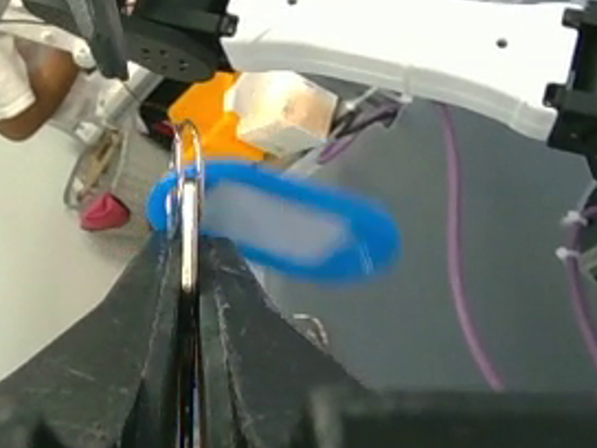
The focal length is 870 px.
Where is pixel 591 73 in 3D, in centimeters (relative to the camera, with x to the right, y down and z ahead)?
(15.5, -8.1, 47.3)

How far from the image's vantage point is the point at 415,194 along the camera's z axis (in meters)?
0.791

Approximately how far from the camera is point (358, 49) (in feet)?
1.619

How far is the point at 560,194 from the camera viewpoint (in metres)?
0.660

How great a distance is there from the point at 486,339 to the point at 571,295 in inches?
3.08

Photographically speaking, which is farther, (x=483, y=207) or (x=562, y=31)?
(x=483, y=207)

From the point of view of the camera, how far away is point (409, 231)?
2.563ft

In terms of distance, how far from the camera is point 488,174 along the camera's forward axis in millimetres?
729

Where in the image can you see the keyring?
[187, 194]

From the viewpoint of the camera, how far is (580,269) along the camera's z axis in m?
0.619

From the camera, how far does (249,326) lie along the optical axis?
0.326ft

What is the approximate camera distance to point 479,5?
49.0 centimetres

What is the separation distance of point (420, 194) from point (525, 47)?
1.035 ft

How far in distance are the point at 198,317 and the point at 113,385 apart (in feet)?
0.085

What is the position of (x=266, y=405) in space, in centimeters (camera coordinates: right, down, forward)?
(-0.3, 1.5, 7.6)

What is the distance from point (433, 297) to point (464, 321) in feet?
0.176

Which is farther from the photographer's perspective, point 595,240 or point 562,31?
point 595,240

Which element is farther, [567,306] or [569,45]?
[567,306]
